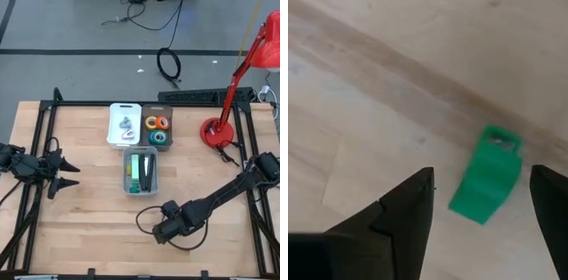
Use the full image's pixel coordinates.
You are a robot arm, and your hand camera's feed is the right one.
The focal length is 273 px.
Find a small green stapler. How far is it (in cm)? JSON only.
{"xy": [486, 177], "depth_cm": 9.4}
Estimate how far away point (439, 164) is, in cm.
12.2
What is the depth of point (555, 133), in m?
0.107
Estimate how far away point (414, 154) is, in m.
0.123
